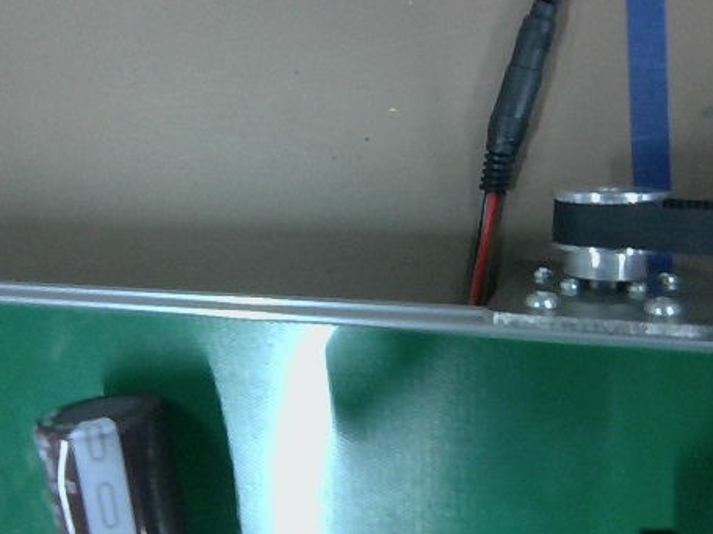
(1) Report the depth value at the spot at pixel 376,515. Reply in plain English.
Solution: Looks like 172 mm.
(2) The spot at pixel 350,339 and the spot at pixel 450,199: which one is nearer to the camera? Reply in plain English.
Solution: That would be the spot at pixel 350,339.
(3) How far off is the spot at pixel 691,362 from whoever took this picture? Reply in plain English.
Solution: 143 mm or so.
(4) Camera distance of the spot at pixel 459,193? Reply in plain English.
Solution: I'd estimate 220 mm.
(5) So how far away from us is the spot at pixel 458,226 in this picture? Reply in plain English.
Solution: The spot at pixel 458,226 sits about 222 mm away.
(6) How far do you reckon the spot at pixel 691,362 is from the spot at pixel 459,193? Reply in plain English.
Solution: 94 mm or so.
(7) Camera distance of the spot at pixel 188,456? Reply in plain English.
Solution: Somewhere near 186 mm.
